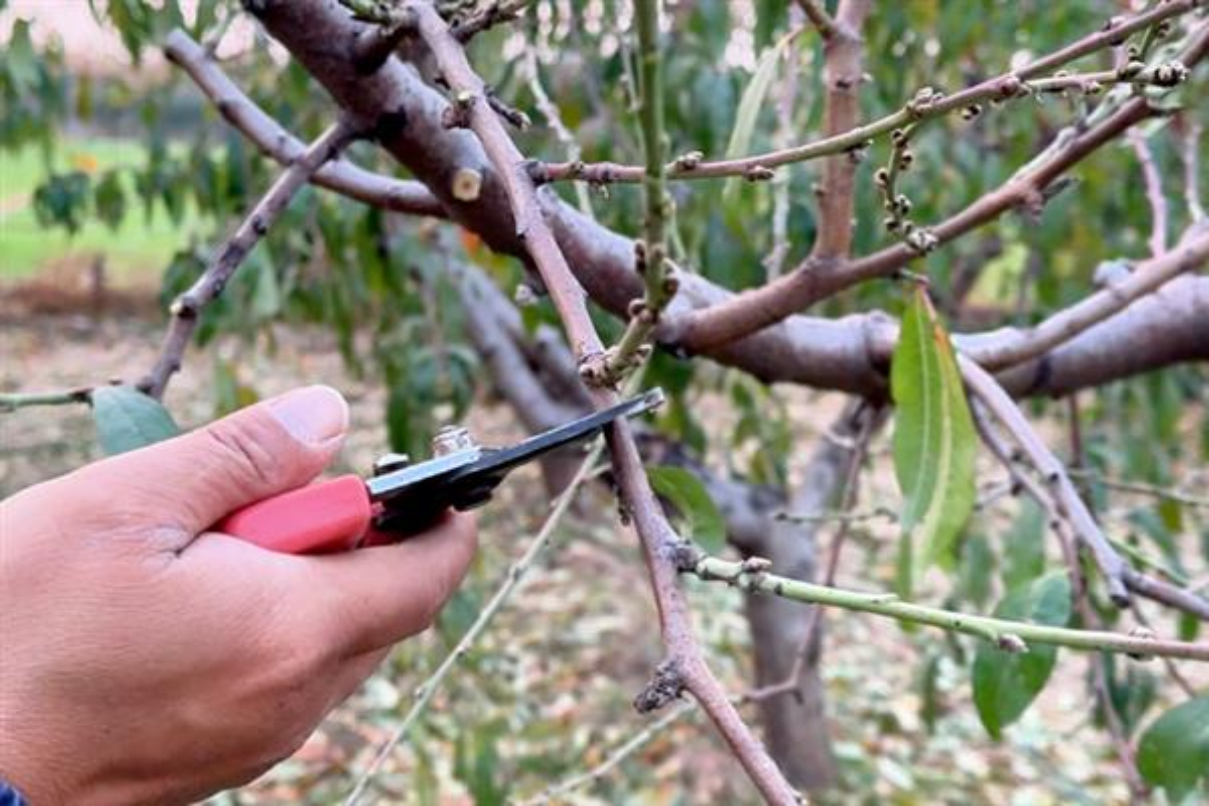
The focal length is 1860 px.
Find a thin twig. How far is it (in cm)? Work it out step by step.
Location: (901, 254)
Opposite edges: (688, 347), (1207, 49)
Size in the image = √((1207 - 688)² + (347 - 49)²) = 598 px
True size ≈ 20.6 cm
Distance = focal length · true size / size in the image = 1860 · 20.6 / 598 = 64.1 cm
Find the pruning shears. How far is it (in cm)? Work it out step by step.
Location: (408, 490)
Opposite edges: (218, 530), (661, 401)
Size in the image = √((661 - 218)² + (530 - 401)²) = 461 px
True size ≈ 13.0 cm
Distance = focal length · true size / size in the image = 1860 · 13.0 / 461 = 52.5 cm
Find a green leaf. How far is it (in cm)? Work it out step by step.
Location: (927, 442)
Opposite edges: (907, 595), (919, 289)
Size in the image = √((919 - 907)² + (595 - 289)²) = 306 px
True size ≈ 10.1 cm
Distance = focal length · true size / size in the image = 1860 · 10.1 / 306 = 61.4 cm
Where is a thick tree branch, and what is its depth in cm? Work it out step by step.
Location: (289, 144)
Opposite edges: (164, 53), (444, 216)
Size in the image = √((444 - 164)² + (216 - 53)²) = 324 px
True size ≈ 12.2 cm
Distance = focal length · true size / size in the image = 1860 · 12.2 / 324 = 70.0 cm
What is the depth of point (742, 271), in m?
0.980
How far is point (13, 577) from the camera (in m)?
0.494
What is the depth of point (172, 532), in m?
0.506
